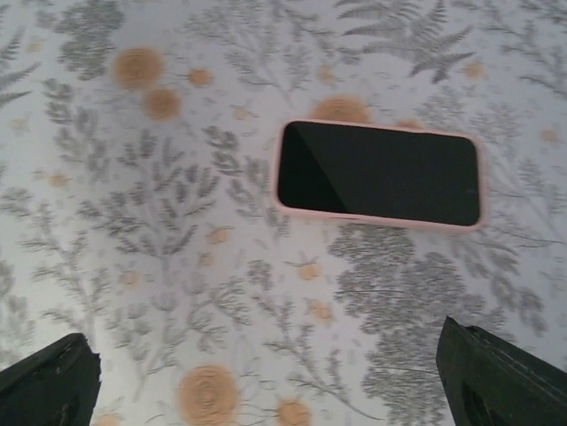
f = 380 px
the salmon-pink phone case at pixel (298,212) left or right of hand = Right
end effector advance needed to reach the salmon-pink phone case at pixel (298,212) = 17.1 centimeters
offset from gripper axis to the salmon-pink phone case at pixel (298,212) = 1.5 centimeters to the right, 4.0 centimeters down
